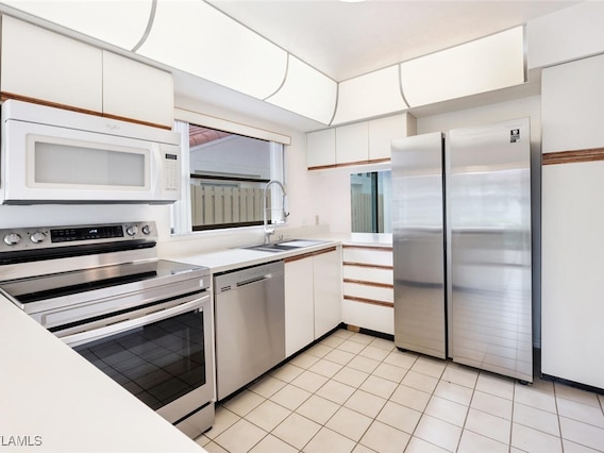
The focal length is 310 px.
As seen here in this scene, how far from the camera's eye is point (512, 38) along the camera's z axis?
2190mm

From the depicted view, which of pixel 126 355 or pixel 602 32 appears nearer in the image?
pixel 126 355

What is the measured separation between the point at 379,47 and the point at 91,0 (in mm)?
1889

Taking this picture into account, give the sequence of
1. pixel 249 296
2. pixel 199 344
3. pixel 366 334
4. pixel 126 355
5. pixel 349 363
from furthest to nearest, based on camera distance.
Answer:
pixel 366 334 > pixel 349 363 > pixel 249 296 > pixel 199 344 > pixel 126 355

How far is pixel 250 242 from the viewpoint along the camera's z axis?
9.51 feet

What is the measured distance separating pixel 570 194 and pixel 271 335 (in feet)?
7.27

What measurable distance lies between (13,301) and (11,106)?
0.81 metres

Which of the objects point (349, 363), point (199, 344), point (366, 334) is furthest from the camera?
point (366, 334)

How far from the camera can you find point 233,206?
2.91 m

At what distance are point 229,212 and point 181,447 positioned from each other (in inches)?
99.7

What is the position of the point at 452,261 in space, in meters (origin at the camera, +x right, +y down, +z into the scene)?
(1.14, 0.26, 2.33)

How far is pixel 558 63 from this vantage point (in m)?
1.99

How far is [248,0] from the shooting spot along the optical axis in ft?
6.13

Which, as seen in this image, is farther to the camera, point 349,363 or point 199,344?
point 349,363

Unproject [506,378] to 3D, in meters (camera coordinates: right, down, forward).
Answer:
(1.47, 1.09, 2.20)

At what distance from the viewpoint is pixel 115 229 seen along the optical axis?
1860 mm

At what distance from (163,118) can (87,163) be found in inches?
22.2

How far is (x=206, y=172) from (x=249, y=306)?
1.24m

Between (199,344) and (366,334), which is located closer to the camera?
(199,344)

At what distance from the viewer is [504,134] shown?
2.09 m

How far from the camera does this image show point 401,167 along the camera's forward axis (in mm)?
2540

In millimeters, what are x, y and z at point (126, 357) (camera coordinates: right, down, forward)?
(-801, 598, 1430)

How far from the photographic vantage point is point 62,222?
1730mm
